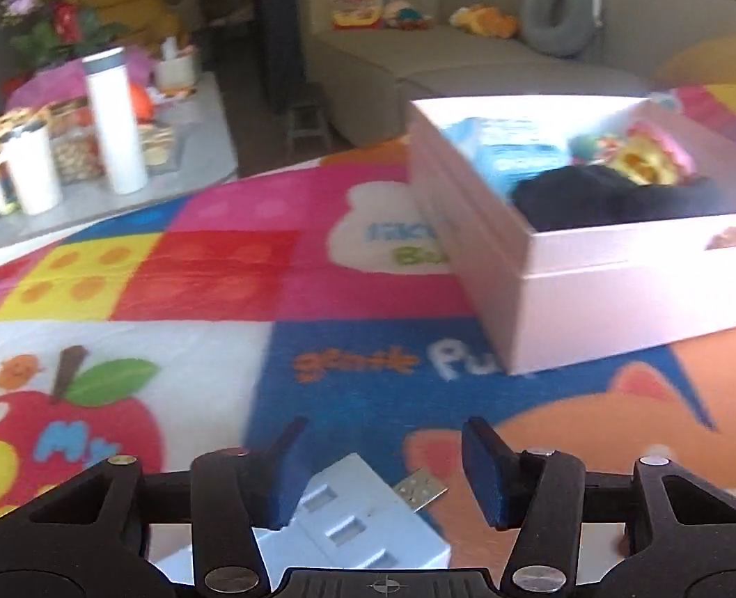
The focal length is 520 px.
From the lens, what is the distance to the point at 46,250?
1.148 ft

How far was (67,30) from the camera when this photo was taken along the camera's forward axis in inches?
48.28

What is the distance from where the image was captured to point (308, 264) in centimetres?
30.5

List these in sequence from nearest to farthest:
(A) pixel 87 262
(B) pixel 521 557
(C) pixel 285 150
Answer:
(B) pixel 521 557
(A) pixel 87 262
(C) pixel 285 150

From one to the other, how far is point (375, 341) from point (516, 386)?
6.9cm

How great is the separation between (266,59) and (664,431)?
260.5cm

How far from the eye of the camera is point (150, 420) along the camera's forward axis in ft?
0.674

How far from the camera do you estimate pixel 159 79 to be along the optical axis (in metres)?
1.338

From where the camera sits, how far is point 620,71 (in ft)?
3.939

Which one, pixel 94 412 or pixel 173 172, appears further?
pixel 173 172

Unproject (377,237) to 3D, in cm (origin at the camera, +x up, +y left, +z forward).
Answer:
(3.8, -0.6, 32.4)

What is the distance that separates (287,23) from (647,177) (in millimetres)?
2372

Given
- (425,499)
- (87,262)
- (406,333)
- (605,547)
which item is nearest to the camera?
(605,547)

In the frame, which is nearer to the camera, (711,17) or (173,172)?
(173,172)

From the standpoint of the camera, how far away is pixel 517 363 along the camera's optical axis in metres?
0.213

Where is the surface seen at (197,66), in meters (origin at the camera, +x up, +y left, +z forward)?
(0.723, 0.535, 1.448)

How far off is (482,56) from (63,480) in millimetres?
1452

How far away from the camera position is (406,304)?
0.863 feet

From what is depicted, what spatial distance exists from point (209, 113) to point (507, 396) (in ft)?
3.582

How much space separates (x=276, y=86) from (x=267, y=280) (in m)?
2.404

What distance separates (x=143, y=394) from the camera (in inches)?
8.58

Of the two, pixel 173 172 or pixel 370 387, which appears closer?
pixel 370 387

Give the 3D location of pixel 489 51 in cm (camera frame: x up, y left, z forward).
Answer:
(73.0, -35.2, 138.1)
